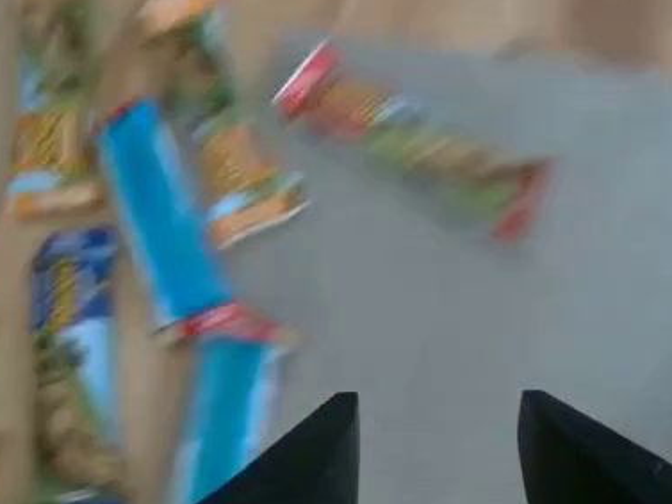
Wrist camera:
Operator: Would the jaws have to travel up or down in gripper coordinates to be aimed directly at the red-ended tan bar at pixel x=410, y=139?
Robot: up
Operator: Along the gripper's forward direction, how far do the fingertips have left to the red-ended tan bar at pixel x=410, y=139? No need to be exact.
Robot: approximately 20 centimetres
